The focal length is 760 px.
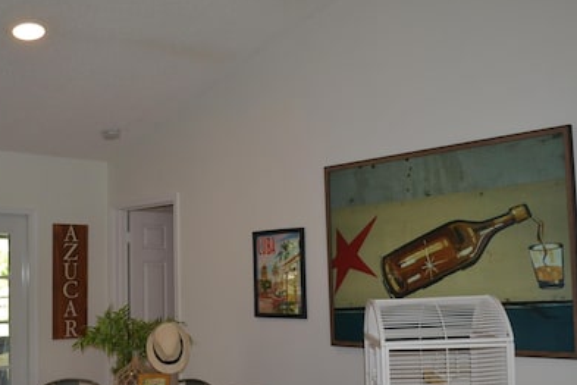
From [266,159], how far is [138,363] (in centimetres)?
154

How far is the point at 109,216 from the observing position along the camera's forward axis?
241 inches

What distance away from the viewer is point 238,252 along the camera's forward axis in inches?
194

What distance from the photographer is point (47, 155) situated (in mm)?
5824

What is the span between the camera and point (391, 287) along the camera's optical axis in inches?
158

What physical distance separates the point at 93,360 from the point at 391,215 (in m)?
3.06

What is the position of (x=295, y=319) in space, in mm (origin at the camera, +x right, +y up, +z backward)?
(43, -759, -4525)

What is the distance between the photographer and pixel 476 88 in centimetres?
380

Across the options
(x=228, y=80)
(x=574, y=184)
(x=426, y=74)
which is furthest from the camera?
(x=228, y=80)

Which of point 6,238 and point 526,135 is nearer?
point 526,135

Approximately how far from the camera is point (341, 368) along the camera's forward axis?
4251 millimetres

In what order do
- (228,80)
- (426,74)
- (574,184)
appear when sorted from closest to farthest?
(574,184) → (426,74) → (228,80)

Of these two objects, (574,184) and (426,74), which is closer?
(574,184)

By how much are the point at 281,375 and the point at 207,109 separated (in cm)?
187

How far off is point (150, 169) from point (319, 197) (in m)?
1.78

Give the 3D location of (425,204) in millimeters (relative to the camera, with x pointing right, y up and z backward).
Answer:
(691, -65, -3919)

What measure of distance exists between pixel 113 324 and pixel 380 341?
5.85 ft

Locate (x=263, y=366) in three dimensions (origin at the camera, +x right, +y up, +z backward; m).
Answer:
(-0.16, -1.09, -4.71)

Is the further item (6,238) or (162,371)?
(6,238)

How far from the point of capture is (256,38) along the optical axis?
4.73 meters

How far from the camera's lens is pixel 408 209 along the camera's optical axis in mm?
3983

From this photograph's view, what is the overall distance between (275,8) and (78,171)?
8.03 feet

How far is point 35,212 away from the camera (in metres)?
5.72
